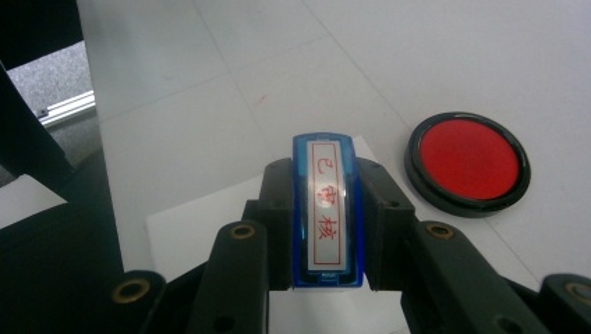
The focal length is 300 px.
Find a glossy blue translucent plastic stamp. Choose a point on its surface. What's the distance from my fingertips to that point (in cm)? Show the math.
Where the fingertips would meet: pixel (318, 184), depth ≈ 11.2 cm
Glossy blue translucent plastic stamp: pixel (326, 212), depth ≈ 8.4 cm
Ahead = object depth - fingertip depth = 8.4 - 11.2 = -2.8 cm
Right of the fingertips ≈ 0.0 cm
Down from the fingertips ≈ 0.6 cm
Total distance = √(ahead² + right² + down²) = √((-2.8)² + 0.0² + 0.6²) = 2.9 cm
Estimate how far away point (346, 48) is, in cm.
25.1
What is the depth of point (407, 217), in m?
0.074
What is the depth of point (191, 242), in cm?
17.9
